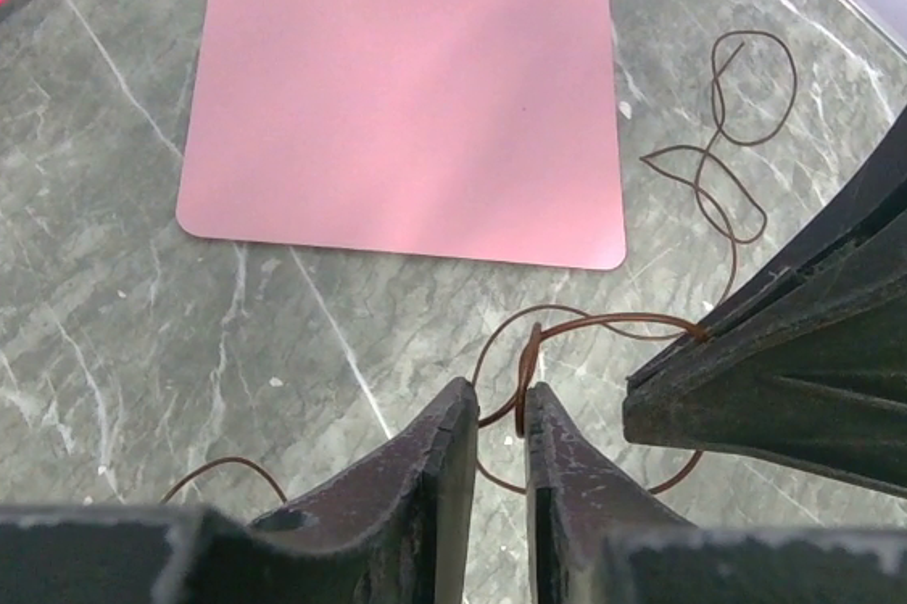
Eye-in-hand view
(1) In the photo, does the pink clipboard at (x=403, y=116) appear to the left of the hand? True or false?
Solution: true
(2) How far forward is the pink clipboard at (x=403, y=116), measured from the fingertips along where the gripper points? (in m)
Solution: 0.223 m
